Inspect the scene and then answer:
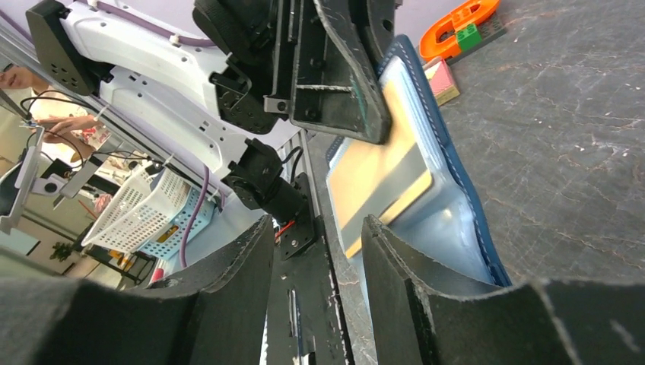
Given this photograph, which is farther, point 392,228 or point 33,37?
point 33,37

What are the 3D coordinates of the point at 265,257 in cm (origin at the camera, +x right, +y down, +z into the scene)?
(-1.9, 2.6, 11.4)

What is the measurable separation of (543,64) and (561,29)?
2.50 inches

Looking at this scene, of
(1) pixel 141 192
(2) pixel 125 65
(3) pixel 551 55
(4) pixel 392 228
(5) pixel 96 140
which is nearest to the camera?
(4) pixel 392 228

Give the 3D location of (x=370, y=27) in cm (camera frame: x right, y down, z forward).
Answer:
(2.7, -8.6, 18.0)

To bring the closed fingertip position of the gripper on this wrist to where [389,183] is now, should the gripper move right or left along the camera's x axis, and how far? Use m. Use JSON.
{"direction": "right", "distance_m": 0.031}

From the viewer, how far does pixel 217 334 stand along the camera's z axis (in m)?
0.064

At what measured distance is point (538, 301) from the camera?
3.3cm

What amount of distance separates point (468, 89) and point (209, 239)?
2.079ft

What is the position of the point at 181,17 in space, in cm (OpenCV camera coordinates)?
(-28.2, -33.6, 66.1)

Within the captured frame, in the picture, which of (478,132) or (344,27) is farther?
(478,132)

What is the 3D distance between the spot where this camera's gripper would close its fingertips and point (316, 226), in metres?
0.364

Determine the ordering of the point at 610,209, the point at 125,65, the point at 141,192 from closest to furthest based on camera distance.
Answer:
the point at 610,209 < the point at 125,65 < the point at 141,192

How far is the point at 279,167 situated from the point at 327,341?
26.9cm

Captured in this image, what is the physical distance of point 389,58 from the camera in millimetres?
149

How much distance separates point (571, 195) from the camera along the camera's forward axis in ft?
0.913

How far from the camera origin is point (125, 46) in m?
0.341

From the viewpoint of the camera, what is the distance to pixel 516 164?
335mm

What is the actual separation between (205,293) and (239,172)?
1.394 ft

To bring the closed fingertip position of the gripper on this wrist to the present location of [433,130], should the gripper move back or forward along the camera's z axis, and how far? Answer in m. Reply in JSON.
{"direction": "back", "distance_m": 0.028}

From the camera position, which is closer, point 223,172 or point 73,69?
point 73,69

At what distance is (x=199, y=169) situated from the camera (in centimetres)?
84.0

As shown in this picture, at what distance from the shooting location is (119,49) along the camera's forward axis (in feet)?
1.141

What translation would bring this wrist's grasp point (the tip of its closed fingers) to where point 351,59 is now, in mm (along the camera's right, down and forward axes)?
(16, -77, 11)

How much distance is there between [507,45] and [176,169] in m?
0.736

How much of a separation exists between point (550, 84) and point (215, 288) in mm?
434

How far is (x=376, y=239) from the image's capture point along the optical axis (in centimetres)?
11.1
